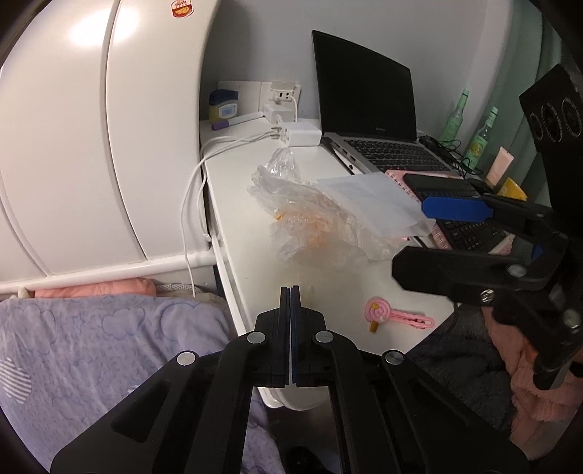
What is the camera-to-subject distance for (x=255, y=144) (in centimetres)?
30.6

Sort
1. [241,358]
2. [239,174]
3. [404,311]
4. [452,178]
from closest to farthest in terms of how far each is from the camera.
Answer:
[241,358] → [404,311] → [239,174] → [452,178]

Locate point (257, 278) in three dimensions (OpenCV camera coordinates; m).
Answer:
(-0.022, 0.029, 0.157)

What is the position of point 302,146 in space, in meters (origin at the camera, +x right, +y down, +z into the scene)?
(0.021, -0.140, 0.326)

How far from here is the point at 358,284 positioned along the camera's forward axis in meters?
0.166

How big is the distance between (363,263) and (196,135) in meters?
0.235

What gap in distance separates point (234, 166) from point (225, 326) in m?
0.239

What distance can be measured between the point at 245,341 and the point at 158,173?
0.262 m

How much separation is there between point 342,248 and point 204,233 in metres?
0.244

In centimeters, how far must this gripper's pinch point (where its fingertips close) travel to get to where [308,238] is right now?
5.3

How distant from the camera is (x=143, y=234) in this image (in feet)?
0.987

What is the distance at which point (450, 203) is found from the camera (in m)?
0.130

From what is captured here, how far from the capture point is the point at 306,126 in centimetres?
32.9

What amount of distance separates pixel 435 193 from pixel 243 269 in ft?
0.900

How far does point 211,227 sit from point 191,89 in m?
0.213

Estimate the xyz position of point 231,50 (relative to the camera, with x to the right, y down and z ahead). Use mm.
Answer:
(-98, -318, 275)

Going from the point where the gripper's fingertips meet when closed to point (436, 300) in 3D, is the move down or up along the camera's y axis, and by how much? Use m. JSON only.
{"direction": "down", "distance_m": 0.021}

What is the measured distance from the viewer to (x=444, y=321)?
15.2 centimetres

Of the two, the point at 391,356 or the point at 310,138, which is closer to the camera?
the point at 391,356

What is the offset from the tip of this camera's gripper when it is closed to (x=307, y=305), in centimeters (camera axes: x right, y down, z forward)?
(1.3, 1.2, 1.9)

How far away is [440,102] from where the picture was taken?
1.659 ft

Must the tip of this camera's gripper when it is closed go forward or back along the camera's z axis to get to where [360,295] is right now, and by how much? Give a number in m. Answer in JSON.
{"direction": "forward", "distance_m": 0.029}

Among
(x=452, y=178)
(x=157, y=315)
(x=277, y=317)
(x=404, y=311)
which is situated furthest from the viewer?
(x=452, y=178)

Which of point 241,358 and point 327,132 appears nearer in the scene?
point 241,358

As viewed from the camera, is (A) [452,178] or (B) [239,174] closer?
(B) [239,174]

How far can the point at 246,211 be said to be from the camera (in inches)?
7.86

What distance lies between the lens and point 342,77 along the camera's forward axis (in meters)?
0.335
